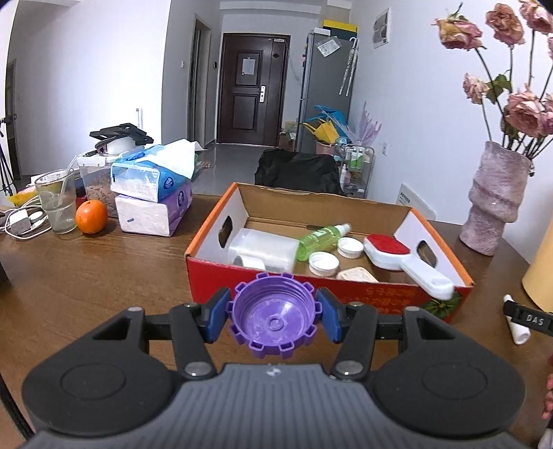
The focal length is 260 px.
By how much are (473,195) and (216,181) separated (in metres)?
2.64

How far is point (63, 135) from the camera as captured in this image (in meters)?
2.28

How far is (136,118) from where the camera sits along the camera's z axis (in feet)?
7.44

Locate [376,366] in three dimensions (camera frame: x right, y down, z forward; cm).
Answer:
(10.4, 14.0, 22.4)

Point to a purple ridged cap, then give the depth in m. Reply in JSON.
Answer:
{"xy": [273, 319], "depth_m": 0.144}

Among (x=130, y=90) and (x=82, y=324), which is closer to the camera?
(x=82, y=324)

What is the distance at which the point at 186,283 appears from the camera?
1.025 feet

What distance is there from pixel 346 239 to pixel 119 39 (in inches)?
119.81

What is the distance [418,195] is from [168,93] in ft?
8.48

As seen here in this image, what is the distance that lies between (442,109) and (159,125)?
248.0cm

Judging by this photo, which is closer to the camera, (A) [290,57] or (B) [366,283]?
(B) [366,283]

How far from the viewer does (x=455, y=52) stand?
2.501 feet

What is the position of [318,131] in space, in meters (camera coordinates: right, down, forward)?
(0.449, -1.021, 2.514)

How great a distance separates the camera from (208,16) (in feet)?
9.07

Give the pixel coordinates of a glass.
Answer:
(59, 200)

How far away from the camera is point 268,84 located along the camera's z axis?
4034 millimetres

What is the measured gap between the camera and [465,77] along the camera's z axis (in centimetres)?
36.3

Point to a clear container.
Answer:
(263, 247)

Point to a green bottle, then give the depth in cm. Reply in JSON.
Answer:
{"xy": [320, 240], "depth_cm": 38.2}

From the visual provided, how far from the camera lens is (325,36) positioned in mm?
2230

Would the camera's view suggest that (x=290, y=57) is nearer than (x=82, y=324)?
No
